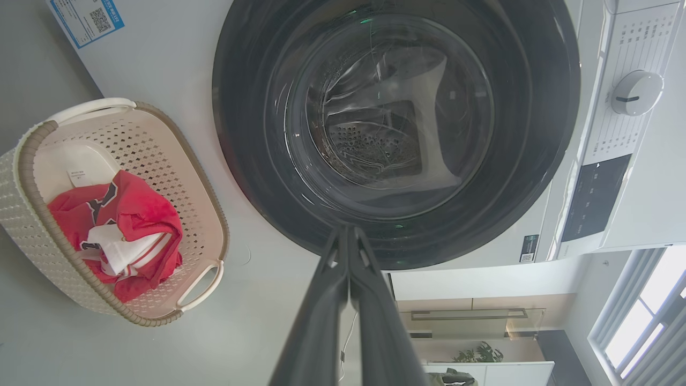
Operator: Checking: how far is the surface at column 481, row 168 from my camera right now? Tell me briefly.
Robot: That's 383 millimeters.
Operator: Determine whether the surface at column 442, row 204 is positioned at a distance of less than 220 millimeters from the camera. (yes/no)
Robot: No
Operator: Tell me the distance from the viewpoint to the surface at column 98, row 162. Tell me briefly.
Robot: Maybe 373 millimeters.
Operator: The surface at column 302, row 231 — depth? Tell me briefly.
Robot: Depth: 450 millimeters.
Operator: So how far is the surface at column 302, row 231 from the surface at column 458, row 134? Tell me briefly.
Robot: approx 291 millimeters
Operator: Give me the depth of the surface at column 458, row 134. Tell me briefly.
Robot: About 384 millimeters from the camera.
